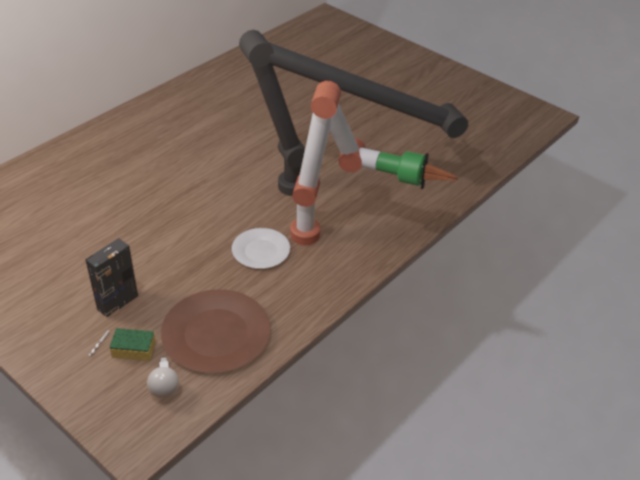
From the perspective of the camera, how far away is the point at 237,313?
75.02 inches

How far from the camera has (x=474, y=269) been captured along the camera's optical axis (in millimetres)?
2945

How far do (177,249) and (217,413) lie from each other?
51.6 cm

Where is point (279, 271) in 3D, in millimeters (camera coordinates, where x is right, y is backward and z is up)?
(-101, -2017, -78)

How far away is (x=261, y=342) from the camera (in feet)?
6.009

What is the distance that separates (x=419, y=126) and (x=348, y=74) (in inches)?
23.04

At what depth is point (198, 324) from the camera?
6.160ft

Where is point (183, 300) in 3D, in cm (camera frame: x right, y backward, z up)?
(-32.3, -191.5, -14.3)

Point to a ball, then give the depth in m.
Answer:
(163, 382), 1.686 m

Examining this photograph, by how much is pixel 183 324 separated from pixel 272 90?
60.6cm

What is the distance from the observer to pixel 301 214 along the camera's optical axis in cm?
203.8

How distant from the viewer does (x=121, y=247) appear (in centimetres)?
181.9

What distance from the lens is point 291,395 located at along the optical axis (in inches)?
99.00

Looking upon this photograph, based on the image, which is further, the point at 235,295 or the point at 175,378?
the point at 235,295

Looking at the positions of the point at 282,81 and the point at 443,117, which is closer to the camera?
the point at 443,117

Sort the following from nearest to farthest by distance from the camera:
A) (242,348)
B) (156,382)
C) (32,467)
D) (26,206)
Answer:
(156,382) < (242,348) < (26,206) < (32,467)

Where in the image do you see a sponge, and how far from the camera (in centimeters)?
[132, 344], 178.5 centimeters

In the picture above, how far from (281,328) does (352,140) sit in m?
0.475

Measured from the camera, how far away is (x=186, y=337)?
1.848 metres
